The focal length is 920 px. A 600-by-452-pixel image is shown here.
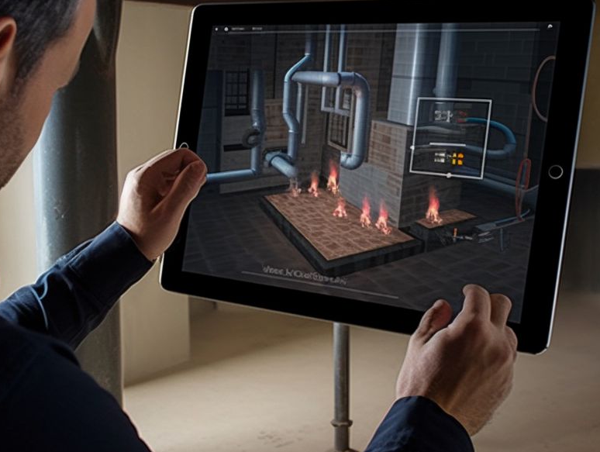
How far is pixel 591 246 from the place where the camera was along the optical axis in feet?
18.8

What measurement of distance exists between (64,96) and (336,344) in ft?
4.89

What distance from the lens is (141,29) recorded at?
171 inches

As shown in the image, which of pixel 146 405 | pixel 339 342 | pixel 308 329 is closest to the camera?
pixel 339 342

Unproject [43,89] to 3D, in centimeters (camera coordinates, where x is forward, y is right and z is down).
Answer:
(88, -25, -13)

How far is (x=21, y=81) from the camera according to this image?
2.75ft

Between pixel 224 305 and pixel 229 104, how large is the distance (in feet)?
15.3

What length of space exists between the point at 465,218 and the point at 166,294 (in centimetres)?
365

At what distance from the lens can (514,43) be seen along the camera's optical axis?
3.51 ft

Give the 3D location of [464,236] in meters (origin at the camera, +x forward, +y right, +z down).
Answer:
(1.11, 0.20, 0.01)

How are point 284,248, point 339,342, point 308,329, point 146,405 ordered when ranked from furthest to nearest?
point 308,329 → point 146,405 → point 339,342 → point 284,248

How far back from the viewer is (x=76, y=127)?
2474 millimetres

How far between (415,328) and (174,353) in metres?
3.73

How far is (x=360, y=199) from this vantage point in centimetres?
124

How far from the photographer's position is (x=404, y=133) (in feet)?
3.94

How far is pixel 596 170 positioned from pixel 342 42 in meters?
4.82

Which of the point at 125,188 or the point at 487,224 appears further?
the point at 125,188

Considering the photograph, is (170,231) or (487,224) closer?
(487,224)

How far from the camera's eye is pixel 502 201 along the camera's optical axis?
1.09 metres

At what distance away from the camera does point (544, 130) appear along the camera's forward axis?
105 cm

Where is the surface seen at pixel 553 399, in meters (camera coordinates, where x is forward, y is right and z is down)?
(4.02, 1.09, 0.75)

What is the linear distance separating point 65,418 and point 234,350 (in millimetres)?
4380

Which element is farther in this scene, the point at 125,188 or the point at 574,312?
the point at 574,312
